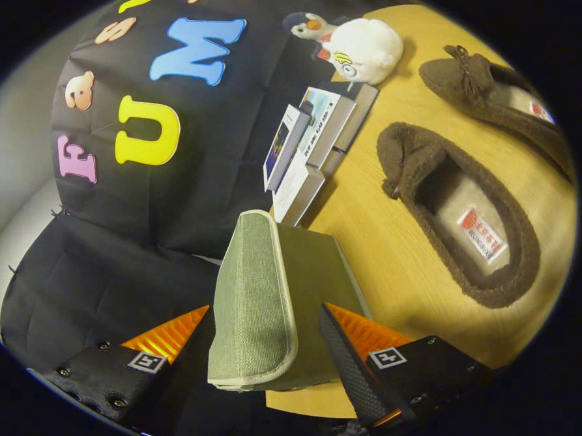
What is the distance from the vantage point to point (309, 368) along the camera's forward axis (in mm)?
151

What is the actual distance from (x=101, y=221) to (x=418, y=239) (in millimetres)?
1392

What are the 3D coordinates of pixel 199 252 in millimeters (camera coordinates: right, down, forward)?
(-497, 215, 1082)

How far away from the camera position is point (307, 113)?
1.501ft

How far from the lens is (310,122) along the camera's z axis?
0.423 meters

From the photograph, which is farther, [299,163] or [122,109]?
[122,109]

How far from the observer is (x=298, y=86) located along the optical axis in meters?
0.601

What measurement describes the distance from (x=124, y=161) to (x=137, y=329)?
84.6 centimetres

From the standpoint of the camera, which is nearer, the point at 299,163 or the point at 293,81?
the point at 299,163

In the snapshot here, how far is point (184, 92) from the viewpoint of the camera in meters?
0.561

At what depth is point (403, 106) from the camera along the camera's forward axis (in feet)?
0.842

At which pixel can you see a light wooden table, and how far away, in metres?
[397, 262], 0.238 metres

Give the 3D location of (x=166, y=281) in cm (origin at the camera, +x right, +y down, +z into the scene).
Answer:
(-58.8, 34.9, 85.6)

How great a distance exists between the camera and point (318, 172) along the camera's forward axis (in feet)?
1.298

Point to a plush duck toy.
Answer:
(358, 47)

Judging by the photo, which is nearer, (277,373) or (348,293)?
(277,373)

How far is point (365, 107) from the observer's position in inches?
12.89

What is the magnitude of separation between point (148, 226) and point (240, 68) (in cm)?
95.0

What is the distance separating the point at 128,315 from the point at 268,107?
3.660 feet

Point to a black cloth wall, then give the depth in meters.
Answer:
[130,256], 0.846 meters
